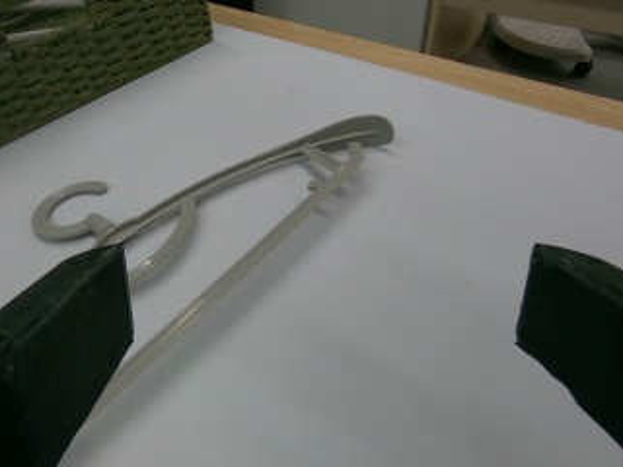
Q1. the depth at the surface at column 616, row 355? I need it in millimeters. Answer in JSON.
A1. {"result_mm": 73}

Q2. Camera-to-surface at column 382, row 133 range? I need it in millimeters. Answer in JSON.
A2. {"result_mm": 346}

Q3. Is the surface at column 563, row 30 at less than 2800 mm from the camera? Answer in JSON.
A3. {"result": true}

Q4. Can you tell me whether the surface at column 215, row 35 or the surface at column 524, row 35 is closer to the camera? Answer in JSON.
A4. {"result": "surface at column 215, row 35"}

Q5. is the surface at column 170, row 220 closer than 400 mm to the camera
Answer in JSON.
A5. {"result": true}

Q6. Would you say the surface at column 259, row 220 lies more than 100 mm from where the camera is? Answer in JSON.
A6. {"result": true}

